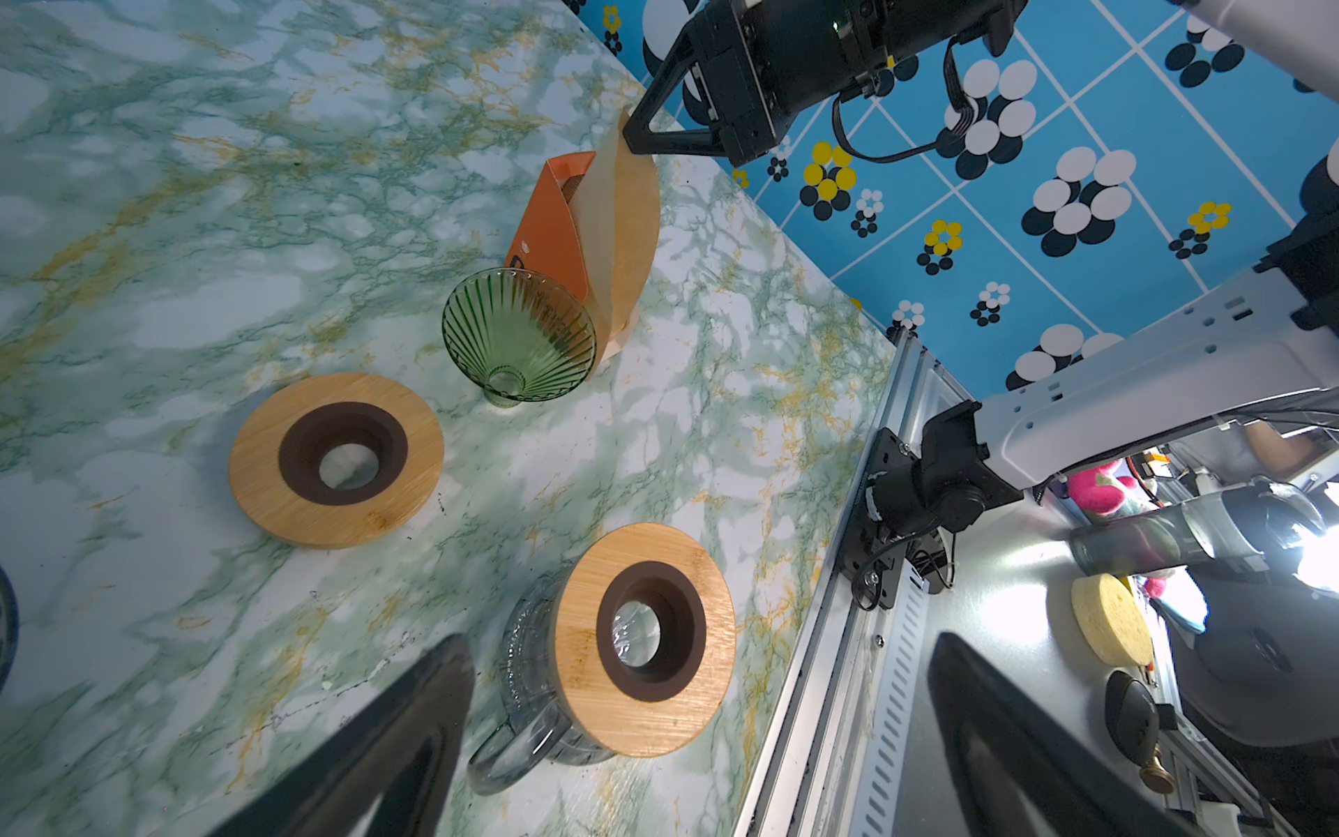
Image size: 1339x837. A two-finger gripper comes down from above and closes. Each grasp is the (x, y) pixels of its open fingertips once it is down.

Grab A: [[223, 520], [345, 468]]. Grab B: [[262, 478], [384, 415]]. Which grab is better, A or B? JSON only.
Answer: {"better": "A", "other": "too_narrow"}

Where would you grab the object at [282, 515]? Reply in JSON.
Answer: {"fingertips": [[218, 430], [361, 465]]}

